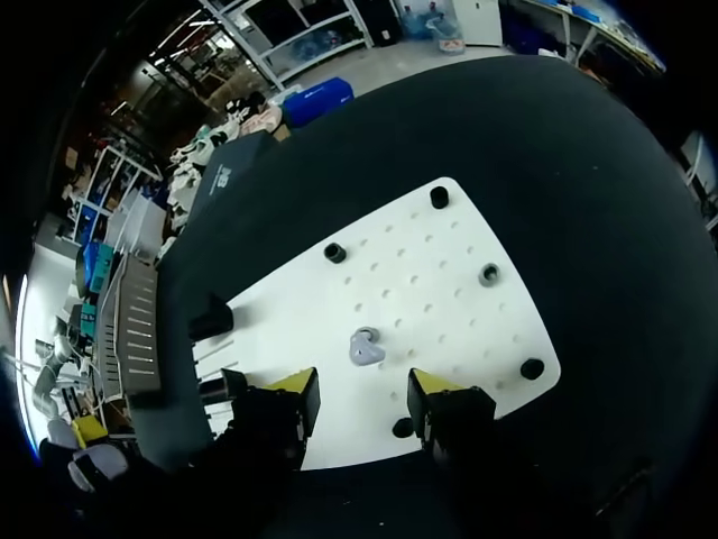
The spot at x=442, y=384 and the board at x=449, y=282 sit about 6.7 cm from each other.
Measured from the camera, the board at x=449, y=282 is 13.6 cm away.
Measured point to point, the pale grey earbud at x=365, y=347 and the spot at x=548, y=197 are 16.6 cm apart.
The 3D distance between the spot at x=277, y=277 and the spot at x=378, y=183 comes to 11.1 cm.
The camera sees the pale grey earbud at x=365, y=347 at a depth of 11.2 cm.
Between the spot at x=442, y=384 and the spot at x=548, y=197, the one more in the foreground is the spot at x=442, y=384.
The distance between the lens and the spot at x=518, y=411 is 10.5 cm.
